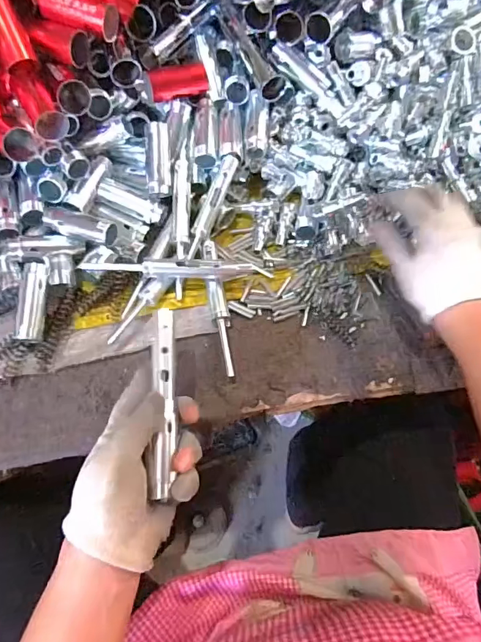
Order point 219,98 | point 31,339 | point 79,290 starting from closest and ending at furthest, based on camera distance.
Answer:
1. point 31,339
2. point 79,290
3. point 219,98

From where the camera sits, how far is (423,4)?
49.0 cm

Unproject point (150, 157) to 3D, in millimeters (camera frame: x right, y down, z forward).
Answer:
(-90, -164, 430)

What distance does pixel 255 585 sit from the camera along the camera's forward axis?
18.42 inches

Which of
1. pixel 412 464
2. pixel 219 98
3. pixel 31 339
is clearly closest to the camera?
pixel 31 339

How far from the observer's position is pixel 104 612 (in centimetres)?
26.8

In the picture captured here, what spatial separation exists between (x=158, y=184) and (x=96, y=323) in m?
0.151

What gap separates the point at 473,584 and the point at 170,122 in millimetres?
612

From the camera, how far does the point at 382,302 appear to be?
442mm

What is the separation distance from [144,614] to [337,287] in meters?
0.385

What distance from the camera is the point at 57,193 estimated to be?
1.391 ft

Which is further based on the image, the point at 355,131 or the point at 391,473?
the point at 391,473

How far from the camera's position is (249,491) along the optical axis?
91.5 centimetres

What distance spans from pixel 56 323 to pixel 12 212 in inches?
4.69

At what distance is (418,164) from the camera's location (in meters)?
0.456

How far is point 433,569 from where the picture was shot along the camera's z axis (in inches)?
18.21

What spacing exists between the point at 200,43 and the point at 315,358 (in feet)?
1.146

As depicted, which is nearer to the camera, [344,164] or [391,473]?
[344,164]

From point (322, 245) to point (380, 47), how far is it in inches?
9.26

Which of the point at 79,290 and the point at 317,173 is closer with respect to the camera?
the point at 79,290

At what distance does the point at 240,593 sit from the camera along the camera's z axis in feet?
1.532

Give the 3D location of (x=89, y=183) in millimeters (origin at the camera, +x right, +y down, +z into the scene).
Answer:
(-153, -139, 437)

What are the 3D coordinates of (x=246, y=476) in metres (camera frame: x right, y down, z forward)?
(0.014, 0.332, 0.921)
